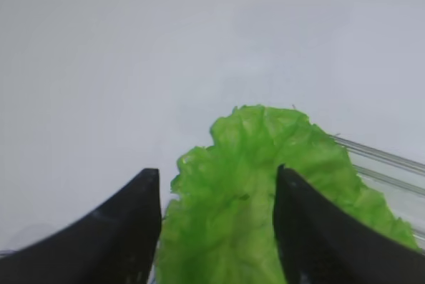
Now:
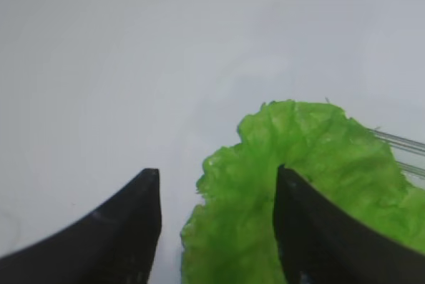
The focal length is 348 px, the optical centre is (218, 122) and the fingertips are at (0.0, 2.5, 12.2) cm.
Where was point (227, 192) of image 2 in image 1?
[199, 189]
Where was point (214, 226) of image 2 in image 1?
[186, 221]
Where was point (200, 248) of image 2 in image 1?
[173, 241]
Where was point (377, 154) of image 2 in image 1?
[336, 158]
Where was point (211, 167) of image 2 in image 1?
[185, 165]
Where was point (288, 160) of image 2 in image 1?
[257, 161]
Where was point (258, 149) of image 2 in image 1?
[229, 150]
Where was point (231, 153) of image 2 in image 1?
[204, 153]
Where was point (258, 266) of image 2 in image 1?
[225, 260]
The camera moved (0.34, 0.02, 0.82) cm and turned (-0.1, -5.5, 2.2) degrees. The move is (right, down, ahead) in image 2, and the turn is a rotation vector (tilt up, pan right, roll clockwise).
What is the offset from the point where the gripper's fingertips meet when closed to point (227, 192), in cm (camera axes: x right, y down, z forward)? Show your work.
In image 1: (199, 189)
Lens distortion: small
Corrected for the turn = (199, 189) rotated by (0.1, 5.5, -2.2) degrees = (235, 188)
Parallax in x = 235 − 227 = 8 px, too small to triangulate
Depth by eye ≈ 13.1 cm
Right of the camera = (x − centre x) × depth ÷ focal length = (227 − 218) × 13.1 ÷ 348 = 0.3 cm
Down from the camera = (y − centre y) × depth ÷ focal length = (192 − 122) × 13.1 ÷ 348 = 2.6 cm
From the fingertips = (right, down, depth) − fingertips = (0.3, 2.6, 13.1) − (0.0, 2.5, 12.2) = (0.3, 0.1, 0.9) cm
Between the fingers? maybe
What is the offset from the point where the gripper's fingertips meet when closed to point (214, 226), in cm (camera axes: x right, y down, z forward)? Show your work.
In image 1: (186, 221)
Lens distortion: small
Corrected for the turn = (186, 221) rotated by (0.1, 5.5, -2.2) degrees = (223, 220)
Parallax in x = 223 − 214 = 9 px, too small to triangulate
Depth by eye ≈ 12.6 cm
Right of the camera = (x − centre x) × depth ÷ focal length = (214 − 218) × 12.6 ÷ 348 = -0.1 cm
Down from the camera = (y − centre y) × depth ÷ focal length = (226 − 122) × 12.6 ÷ 348 = 3.8 cm
From the fingertips = (right, down, depth) − fingertips = (-0.1, 3.8, 12.6) − (0.0, 2.5, 12.2) = (-0.1, 1.3, 0.4) cm
Between the fingers? maybe
